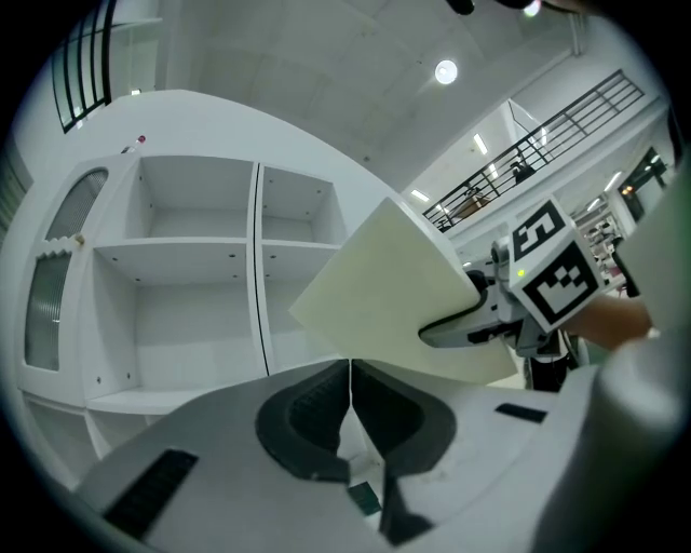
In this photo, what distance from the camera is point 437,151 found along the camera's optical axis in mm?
3411

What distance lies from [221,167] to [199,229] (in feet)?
0.782

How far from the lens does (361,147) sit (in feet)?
11.754

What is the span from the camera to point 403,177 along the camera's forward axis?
400.6cm

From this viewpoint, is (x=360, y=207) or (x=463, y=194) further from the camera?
(x=463, y=194)

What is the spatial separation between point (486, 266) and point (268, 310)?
22.12 inches

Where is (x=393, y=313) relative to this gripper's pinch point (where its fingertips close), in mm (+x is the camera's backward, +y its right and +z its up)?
(-84, 50, 7)

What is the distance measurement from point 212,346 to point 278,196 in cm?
56.1

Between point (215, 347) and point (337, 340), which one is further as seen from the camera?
point (215, 347)

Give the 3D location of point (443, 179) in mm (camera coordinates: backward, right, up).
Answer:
(-4095, 2935, 2923)

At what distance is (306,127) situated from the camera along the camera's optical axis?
2.850 meters

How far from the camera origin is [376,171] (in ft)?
13.505

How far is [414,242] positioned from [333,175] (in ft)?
3.757

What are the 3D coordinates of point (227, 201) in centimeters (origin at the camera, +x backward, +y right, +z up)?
(-51.2, -45.8, 28.7)

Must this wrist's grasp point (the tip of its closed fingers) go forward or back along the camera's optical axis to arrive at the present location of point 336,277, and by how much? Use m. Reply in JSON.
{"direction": "forward", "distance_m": 0.092}

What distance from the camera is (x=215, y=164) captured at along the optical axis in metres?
0.367

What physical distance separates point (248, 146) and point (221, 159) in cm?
57.1

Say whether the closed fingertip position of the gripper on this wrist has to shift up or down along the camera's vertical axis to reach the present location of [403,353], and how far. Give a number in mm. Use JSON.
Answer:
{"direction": "down", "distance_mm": 56}

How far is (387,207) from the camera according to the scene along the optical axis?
14.6 centimetres

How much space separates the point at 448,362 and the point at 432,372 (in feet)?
0.097

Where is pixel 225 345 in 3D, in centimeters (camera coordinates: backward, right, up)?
(-39.9, -36.2, -20.7)

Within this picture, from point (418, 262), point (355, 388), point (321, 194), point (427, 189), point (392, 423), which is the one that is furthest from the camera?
point (427, 189)

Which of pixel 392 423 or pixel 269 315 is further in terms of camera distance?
pixel 269 315

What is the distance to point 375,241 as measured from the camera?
0.164m

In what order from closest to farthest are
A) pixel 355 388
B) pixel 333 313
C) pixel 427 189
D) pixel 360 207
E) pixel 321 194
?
1. pixel 355 388
2. pixel 333 313
3. pixel 321 194
4. pixel 360 207
5. pixel 427 189

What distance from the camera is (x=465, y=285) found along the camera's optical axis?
0.482 feet

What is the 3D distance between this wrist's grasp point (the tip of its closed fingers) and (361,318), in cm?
10.6
